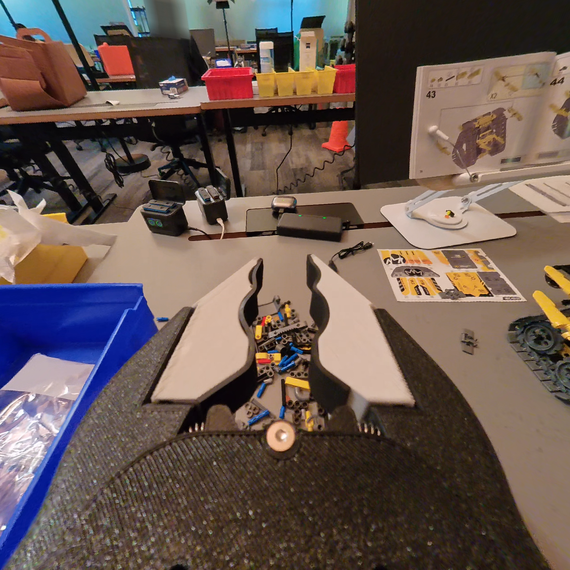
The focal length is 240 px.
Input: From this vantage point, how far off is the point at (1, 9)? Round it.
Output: 11 ft, roughly.
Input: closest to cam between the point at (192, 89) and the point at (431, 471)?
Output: The point at (431, 471), it seems.
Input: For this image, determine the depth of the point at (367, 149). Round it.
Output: Looks like 1 ft.
